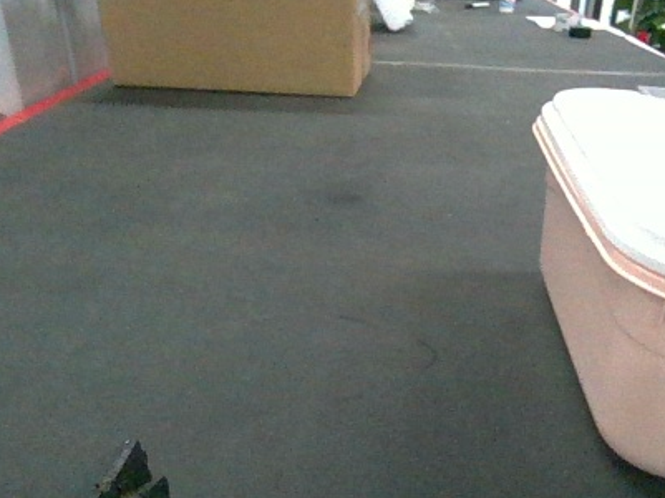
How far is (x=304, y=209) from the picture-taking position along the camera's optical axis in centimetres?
76.2

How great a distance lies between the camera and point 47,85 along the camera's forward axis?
1.245m

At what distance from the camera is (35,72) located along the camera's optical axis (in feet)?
3.973

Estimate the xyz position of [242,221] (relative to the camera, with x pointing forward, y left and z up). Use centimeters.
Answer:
(73.2, 9.4, 2.8)

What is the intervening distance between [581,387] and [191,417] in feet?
0.882

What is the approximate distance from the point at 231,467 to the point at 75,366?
165mm

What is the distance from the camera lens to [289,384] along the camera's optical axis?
0.468m

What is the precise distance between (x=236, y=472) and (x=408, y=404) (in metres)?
0.124

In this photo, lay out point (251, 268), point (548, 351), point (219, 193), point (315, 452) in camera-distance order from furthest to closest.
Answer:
1. point (219, 193)
2. point (251, 268)
3. point (548, 351)
4. point (315, 452)

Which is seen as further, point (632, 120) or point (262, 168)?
point (262, 168)

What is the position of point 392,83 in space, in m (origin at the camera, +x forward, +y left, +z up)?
(1.360, -0.121, 0.325)

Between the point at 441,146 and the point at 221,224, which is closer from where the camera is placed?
the point at 221,224

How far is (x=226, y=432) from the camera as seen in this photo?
42.4 cm

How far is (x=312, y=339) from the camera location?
52.0 centimetres

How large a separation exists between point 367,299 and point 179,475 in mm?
238

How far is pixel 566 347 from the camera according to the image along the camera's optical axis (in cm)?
49.9

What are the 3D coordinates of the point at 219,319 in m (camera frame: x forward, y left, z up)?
(0.549, 0.091, -0.058)

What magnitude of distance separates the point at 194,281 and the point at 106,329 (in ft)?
0.314

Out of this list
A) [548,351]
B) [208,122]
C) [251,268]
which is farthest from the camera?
[208,122]

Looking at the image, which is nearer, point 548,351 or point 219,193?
point 548,351

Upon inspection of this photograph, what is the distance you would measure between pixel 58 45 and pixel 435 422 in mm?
1131

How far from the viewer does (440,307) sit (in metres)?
0.561

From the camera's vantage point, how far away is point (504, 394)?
17.71 inches
